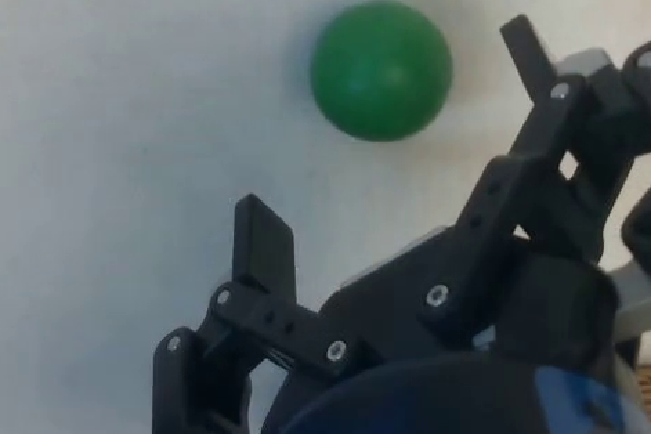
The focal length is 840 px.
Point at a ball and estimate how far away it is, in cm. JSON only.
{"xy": [379, 69], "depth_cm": 24.3}
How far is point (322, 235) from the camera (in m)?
0.336
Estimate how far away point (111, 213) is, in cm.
33.9
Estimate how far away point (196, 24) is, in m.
0.283
